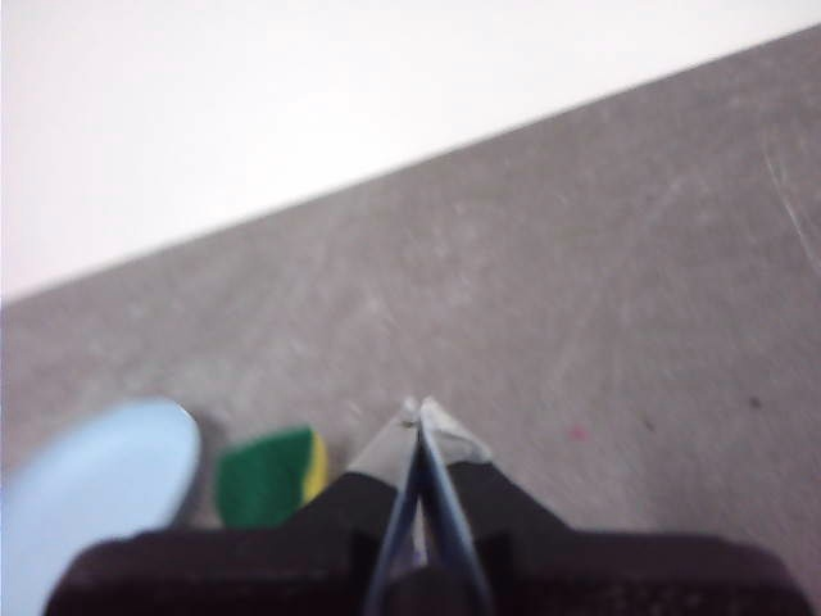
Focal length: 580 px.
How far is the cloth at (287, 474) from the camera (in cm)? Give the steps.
Real size ≈ 7.4 cm
Opposite edges: (214, 500), (328, 460)
Apparent size = √((328 − 214)² + (500 − 460)²) = 121 px
Distance = focal length × real size / apparent size = 580 × 7.4 / 121 = 35.5 cm
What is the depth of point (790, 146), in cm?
47.6
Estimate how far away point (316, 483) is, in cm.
32.4
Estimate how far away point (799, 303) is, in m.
0.337
